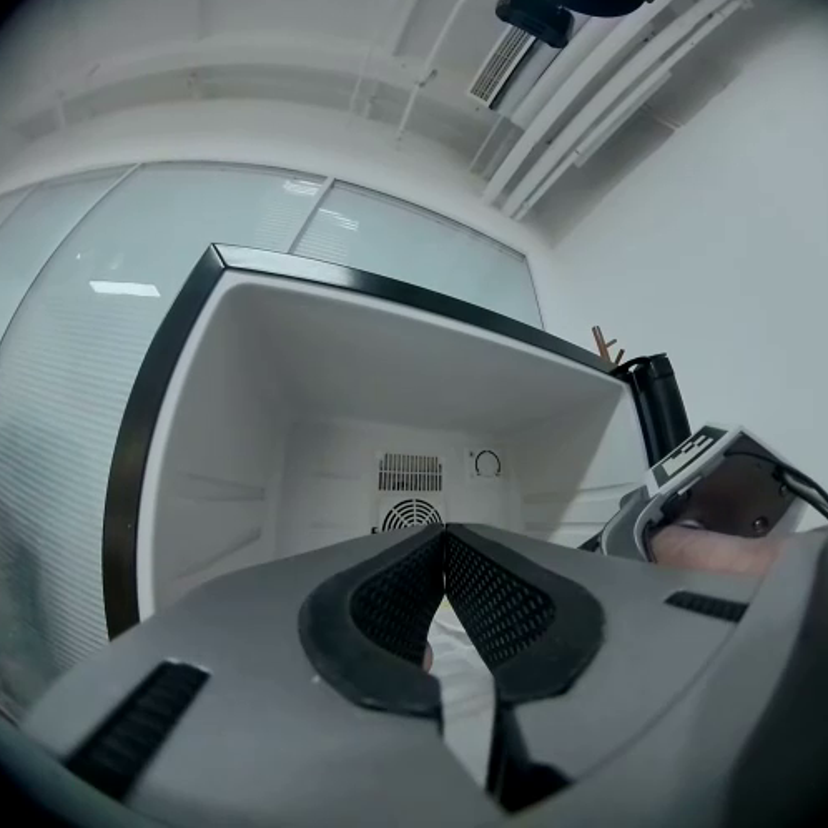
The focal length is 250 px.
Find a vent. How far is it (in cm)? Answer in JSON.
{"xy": [401, 471], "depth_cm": 31.1}
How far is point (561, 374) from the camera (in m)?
0.215
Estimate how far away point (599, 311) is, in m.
1.055
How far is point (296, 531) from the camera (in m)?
0.238
